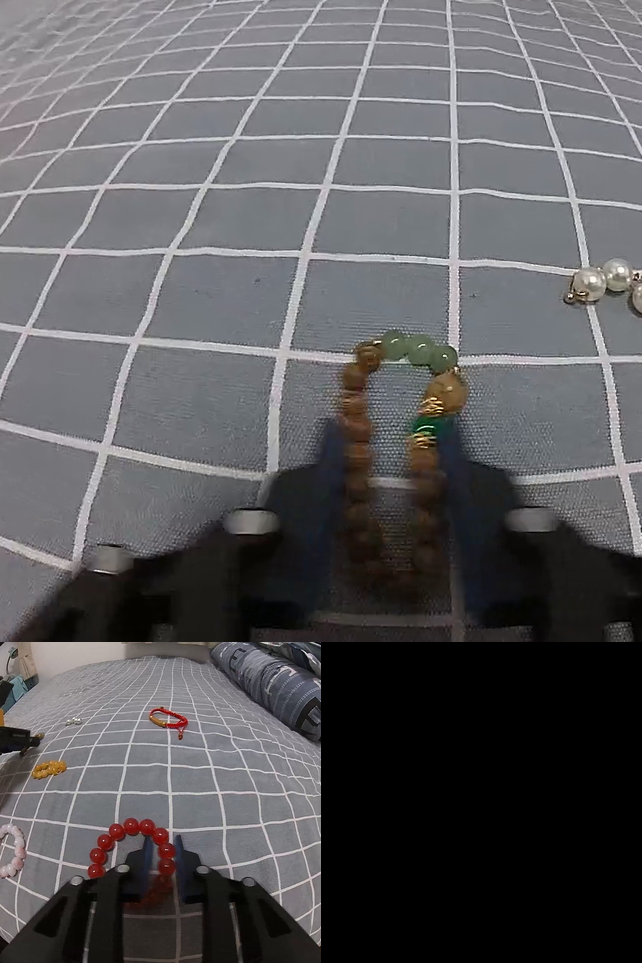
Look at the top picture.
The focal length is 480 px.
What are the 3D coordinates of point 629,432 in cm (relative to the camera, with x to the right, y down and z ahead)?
(8.8, 3.3, 11.3)

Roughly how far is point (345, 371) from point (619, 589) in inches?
3.48

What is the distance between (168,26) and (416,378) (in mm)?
345

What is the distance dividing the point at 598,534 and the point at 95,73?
1.224ft

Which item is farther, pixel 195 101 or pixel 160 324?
pixel 195 101

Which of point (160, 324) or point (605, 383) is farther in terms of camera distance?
point (160, 324)

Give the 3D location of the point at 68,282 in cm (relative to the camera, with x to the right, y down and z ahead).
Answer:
(-9.7, -1.4, 16.3)

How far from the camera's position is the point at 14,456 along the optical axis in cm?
12.5

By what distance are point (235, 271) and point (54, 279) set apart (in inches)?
3.00

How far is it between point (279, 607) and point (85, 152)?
231 millimetres

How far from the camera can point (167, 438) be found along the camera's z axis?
0.415 feet

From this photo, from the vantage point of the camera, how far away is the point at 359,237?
164mm

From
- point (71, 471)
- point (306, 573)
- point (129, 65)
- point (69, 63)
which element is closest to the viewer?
point (306, 573)

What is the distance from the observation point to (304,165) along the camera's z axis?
19.0 cm

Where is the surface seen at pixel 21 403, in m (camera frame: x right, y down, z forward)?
(-0.102, 0.027, 0.135)

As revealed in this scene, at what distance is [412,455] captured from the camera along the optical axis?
116 millimetres

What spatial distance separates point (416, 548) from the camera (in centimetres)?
10.3

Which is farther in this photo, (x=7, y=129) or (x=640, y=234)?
(x=7, y=129)

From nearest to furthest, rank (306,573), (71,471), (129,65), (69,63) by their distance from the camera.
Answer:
1. (306,573)
2. (71,471)
3. (129,65)
4. (69,63)

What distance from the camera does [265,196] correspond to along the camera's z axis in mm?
179

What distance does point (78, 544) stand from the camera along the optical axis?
11.0 cm

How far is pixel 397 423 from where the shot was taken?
0.124m

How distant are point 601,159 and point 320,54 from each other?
171 mm
